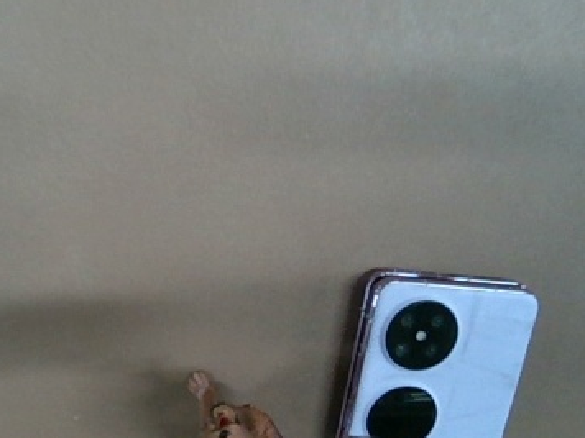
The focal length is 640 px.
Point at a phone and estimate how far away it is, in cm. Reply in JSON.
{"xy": [441, 340], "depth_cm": 26.4}
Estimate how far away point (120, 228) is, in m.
0.26
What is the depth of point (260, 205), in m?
0.26
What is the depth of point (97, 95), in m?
0.24
